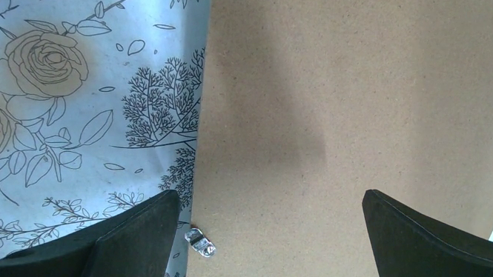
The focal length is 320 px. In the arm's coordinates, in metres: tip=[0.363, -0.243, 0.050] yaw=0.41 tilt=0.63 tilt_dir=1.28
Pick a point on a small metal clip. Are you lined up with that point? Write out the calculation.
Small metal clip: pixel (200, 242)
Where the gripper would land, going straight down: (259, 178)
Gap right in the picture ≈ -0.033 m
Gap up in the picture ≈ -0.030 m
Picture right, in the arm's axes = (cos(yaw), sin(yaw)) = (cos(0.41), sin(0.41)) = (0.917, 0.399)
Picture up, in the arm's axes = (-sin(yaw), cos(yaw)) = (-0.399, 0.917)
Move = gap right × picture right + gap up × picture up = -0.033 × (0.917, 0.399) + (-0.030) × (-0.399, 0.917) = (-0.018, -0.041) m
Target = tip + move = (0.363, -0.243) + (-0.018, -0.041) = (0.345, -0.284) m
Length of the move = √((-0.018)² + (-0.041)²) = 0.045 m
Lined up (within 0.02 m)? 0.045 ≥ 0.02, so no
